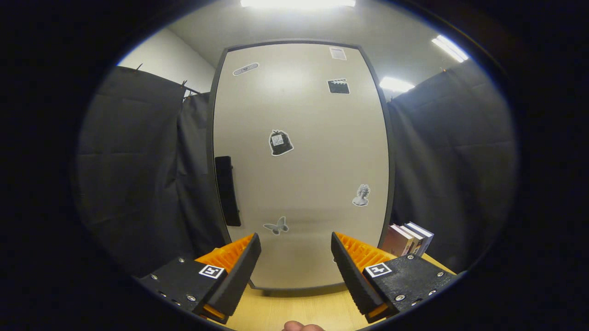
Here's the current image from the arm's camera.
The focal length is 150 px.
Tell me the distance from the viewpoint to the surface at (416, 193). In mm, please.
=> 655 mm
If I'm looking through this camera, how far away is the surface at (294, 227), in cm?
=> 24.8 cm
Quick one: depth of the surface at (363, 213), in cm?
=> 24.9 cm
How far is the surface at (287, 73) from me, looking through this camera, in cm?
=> 22.9 cm
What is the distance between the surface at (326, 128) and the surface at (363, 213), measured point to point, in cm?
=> 18.9 cm
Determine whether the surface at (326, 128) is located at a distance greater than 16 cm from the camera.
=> yep
